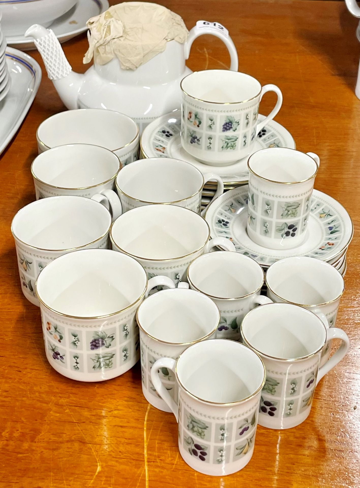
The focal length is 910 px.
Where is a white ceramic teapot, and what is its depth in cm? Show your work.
Position in the image: (126, 84)
Opposite edges: (51, 79), (237, 69)
Span in the image = sqrt((237 - 51)^2 + (79 - 69)^2) = 186 px
Actual span ≈ 18.4 cm
Distance = focal length * actual span / span in the image = 910 * 18.4 / 186 = 90.0 cm
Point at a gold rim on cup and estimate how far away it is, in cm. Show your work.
Position in the image: (218, 403)
Opposite edges: (178, 382), (266, 378)
Span in the image = sqrt((266 - 178)^2 + (382 - 378)^2) = 88 px
Actual span ≈ 5.8 cm
Distance = focal length * actual span / span in the image = 910 * 5.8 / 88 = 60.0 cm
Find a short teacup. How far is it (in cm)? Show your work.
Position in the image: (92, 313)
Opposite edges: (82, 380), (102, 249)
Span in the image = sqrt((102 - 82)^2 + (380 - 249)^2) = 133 px
Actual span ≈ 10.0 cm
Distance = focal length * actual span / span in the image = 910 * 10.0 / 133 = 68.4 cm
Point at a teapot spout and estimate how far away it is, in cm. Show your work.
Position in the image: (56, 65)
Opposite edges: (34, 24), (76, 108)
Span in the image = sqrt((76 - 34)^2 + (108 - 24)^2) = 94 px
Actual span ≈ 9.4 cm
Distance = focal length * actual span / span in the image = 910 * 9.4 / 94 = 91.0 cm
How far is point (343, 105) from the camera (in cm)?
104.6
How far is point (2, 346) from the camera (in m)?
0.727
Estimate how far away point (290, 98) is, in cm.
105.6
